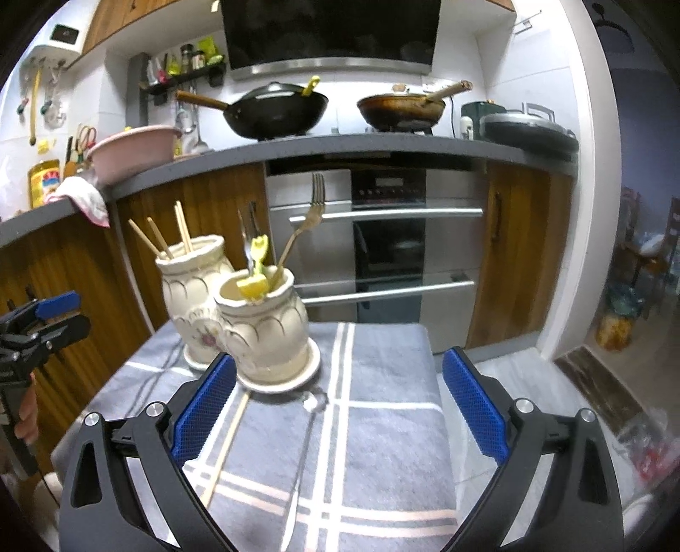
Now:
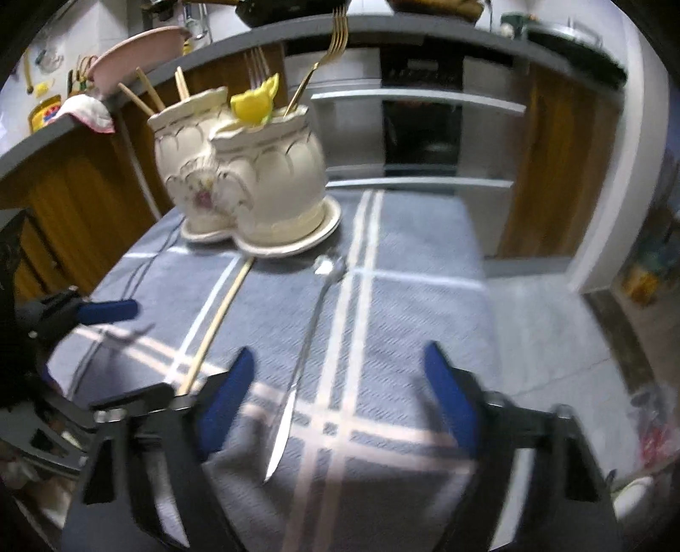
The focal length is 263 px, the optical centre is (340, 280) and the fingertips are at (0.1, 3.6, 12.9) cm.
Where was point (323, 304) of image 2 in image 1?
[312, 430]
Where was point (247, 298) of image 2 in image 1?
[251, 423]
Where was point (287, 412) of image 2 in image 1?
[292, 506]
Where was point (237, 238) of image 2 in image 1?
[237, 373]
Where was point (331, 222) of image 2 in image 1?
[313, 363]
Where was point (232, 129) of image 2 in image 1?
[236, 298]
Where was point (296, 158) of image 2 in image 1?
[287, 321]
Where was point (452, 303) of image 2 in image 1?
[410, 423]
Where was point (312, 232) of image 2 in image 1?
[299, 371]
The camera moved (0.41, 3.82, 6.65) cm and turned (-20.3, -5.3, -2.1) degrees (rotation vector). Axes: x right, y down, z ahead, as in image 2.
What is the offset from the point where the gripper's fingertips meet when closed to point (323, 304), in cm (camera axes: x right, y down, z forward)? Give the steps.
Same point in image 1: (312, 430)
Lens distortion: too large to triangulate
Depth ≈ 18.7 cm
Right of the camera = (x − centre x) × depth ÷ focal length = (323 − 340) × 18.7 ÷ 263 = -1.2 cm
Down from the camera = (y − centre y) × depth ÷ focal length = (304 − 280) × 18.7 ÷ 263 = 1.7 cm
Offset = (right, down, depth) − fingertips = (-1.2, 1.7, 18.7) − (0.1, 3.6, 12.9) = (-1.3, -1.9, 5.8) cm
If I closed now, would that point be between the fingertips? no
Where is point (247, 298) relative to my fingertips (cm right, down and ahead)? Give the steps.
Same point in image 1: (251, 423)
Lens distortion: too large to triangulate
Depth ≈ 19.9 cm
Right of the camera ≈ -7.4 cm
Down from the camera ≈ 1.4 cm
Offset = (right, down, depth) − fingertips = (-7.4, 1.4, 19.9) − (0.1, 3.6, 12.9) = (-7.5, -2.2, 7.0) cm
If I closed now, would that point be between the fingertips? no
